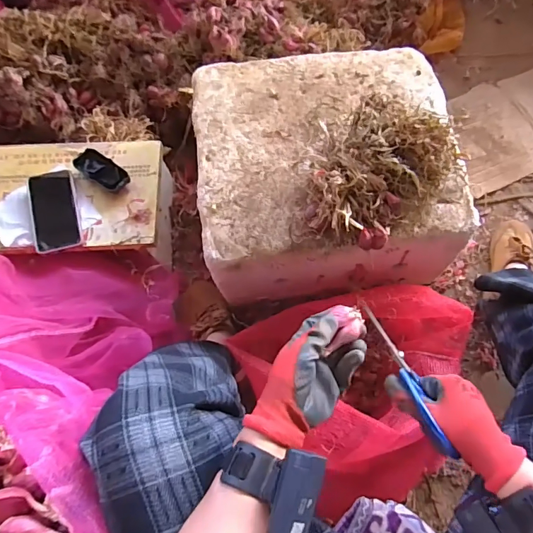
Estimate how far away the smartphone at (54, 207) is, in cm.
72.9
